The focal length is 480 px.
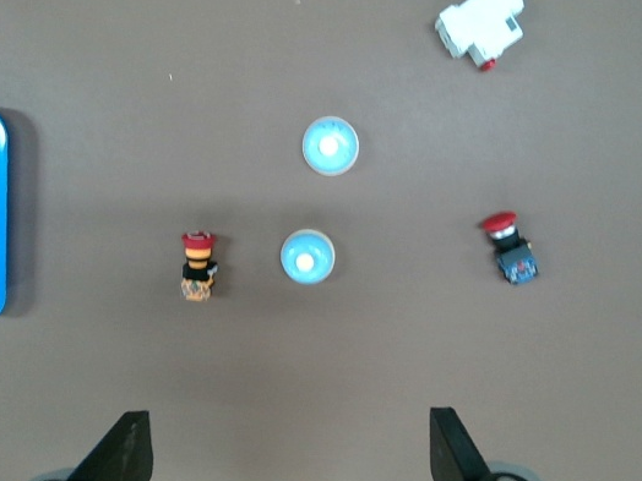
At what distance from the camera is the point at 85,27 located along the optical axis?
1.789 ft

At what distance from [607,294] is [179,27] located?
581 mm

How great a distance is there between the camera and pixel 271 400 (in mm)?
609

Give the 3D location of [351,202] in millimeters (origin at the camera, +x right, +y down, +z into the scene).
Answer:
(35, -44, 556)

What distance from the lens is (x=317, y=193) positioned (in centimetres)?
55.7

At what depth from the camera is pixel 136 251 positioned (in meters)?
0.59

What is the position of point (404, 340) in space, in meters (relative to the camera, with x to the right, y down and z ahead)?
(0.103, 0.123, 0.580)

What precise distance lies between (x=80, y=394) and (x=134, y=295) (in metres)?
0.17

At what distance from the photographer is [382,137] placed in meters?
0.54

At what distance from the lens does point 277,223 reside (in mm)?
567

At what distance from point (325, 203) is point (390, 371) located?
0.22m

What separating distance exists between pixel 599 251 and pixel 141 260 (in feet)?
1.79

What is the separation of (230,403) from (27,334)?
28.5 centimetres

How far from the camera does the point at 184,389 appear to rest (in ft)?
2.02

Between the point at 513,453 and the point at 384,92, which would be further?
the point at 513,453

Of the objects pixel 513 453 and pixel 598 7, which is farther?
pixel 513 453

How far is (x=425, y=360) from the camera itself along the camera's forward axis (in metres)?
0.58

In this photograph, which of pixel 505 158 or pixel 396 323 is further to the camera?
pixel 396 323

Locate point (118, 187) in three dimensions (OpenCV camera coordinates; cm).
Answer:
(-24.7, -6.4, 57.6)

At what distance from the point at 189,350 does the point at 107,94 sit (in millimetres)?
328

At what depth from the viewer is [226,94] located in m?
0.55
